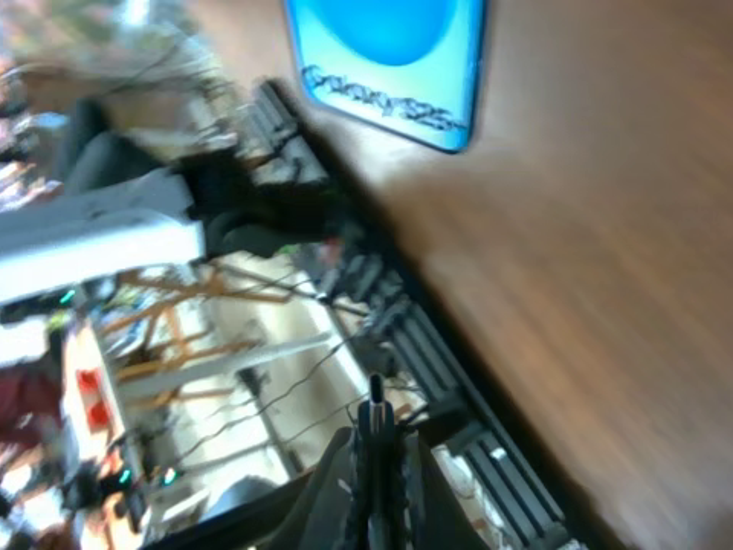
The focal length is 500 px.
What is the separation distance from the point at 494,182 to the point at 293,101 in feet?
0.97

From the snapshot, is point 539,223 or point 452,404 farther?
point 452,404

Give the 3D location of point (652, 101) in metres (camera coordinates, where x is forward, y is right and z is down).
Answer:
(0.286, 0.171, -0.104)

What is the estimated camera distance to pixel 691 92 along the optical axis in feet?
0.89

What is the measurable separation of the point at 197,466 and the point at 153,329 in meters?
0.61

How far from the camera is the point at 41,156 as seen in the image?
6.352ft

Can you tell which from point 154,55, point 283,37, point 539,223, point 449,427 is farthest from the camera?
point 154,55

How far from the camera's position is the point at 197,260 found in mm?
423

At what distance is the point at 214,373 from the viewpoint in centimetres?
179.3

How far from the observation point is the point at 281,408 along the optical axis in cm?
224.1

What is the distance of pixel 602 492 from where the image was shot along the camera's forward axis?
0.35 meters

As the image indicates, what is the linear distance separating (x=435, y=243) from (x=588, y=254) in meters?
0.14

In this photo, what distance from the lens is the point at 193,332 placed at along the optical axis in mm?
2336

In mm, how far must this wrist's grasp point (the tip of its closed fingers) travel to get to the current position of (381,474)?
11

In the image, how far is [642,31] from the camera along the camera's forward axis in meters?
0.29

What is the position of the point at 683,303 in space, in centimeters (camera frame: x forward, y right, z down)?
(28.8, 19.1, 1.7)

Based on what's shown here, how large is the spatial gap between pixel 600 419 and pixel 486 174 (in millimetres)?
198

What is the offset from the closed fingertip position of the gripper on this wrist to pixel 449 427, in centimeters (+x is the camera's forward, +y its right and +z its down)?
(31.0, 6.4, 9.0)

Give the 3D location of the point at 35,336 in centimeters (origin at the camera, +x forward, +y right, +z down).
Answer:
(166.6, -108.2, 20.3)

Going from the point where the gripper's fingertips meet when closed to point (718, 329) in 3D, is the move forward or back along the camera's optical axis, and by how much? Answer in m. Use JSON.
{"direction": "forward", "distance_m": 0.181}

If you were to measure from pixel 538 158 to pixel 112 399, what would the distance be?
52.44 inches

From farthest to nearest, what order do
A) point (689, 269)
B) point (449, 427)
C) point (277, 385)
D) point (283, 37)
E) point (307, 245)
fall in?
point (277, 385) > point (283, 37) > point (307, 245) > point (449, 427) > point (689, 269)

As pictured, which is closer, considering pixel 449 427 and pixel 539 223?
pixel 539 223

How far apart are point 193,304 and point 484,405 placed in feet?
7.09

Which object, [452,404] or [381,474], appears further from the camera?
[452,404]

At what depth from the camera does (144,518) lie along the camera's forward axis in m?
1.18

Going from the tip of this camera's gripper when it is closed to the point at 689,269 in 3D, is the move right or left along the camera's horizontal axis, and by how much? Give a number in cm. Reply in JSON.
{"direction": "right", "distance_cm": 18.7}
